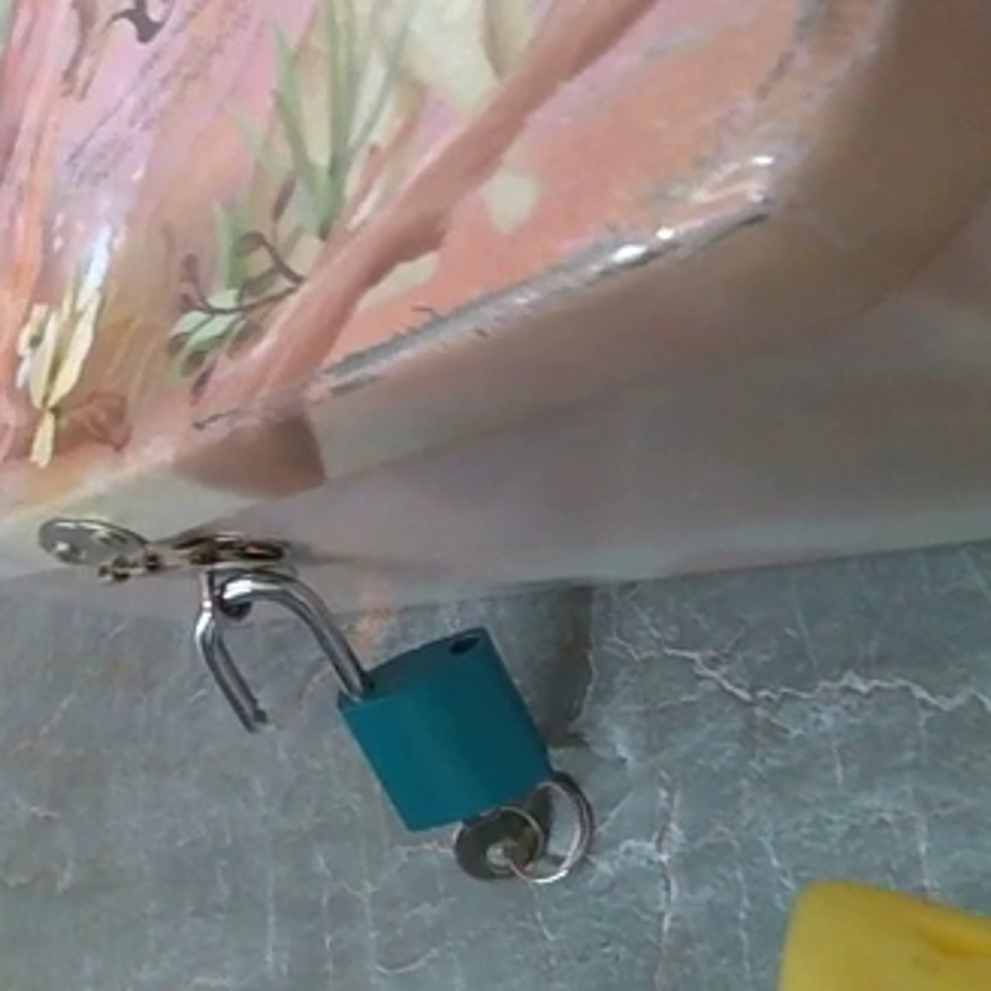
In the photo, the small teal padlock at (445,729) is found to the right of the gripper.
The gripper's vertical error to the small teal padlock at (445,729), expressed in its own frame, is 3.1 cm down.
